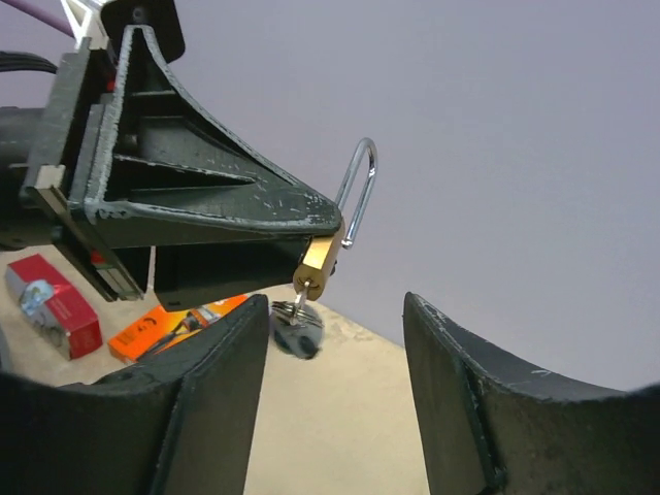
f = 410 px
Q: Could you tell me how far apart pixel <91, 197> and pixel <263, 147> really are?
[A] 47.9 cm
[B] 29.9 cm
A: [A]
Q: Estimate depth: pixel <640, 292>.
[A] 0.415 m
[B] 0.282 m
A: [A]
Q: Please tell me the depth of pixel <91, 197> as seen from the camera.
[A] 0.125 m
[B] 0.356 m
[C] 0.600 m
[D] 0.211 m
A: [A]
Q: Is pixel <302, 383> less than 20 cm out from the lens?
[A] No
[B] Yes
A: [A]
